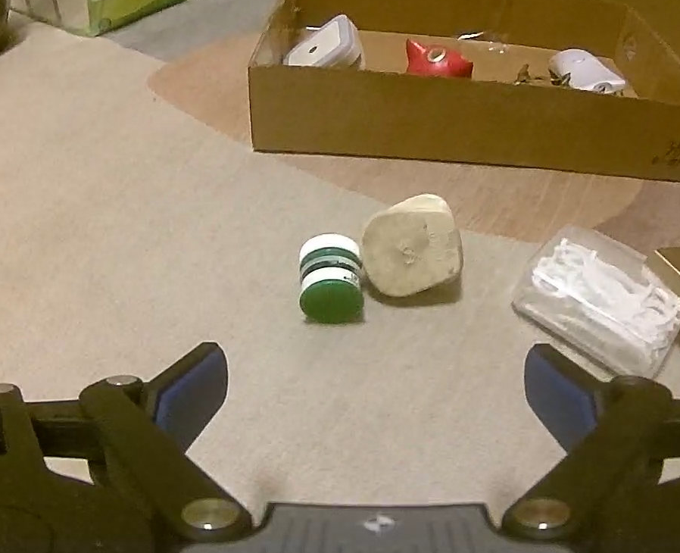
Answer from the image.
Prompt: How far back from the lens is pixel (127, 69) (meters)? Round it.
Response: 0.46 meters or so.

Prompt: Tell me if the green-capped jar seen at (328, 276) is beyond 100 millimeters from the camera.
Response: Yes

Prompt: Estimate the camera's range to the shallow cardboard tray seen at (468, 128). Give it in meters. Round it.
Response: Roughly 0.35 meters from the viewpoint.

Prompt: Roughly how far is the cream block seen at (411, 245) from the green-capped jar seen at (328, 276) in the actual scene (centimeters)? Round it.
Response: Roughly 4 centimeters in a straight line.

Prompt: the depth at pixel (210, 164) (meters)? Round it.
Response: 0.36 meters or so.

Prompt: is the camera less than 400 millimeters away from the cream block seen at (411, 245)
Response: Yes

